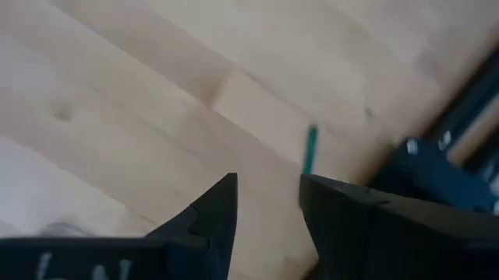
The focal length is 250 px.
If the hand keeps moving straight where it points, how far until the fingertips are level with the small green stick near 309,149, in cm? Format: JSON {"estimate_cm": 14.7}
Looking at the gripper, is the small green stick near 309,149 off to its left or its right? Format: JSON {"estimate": "right"}
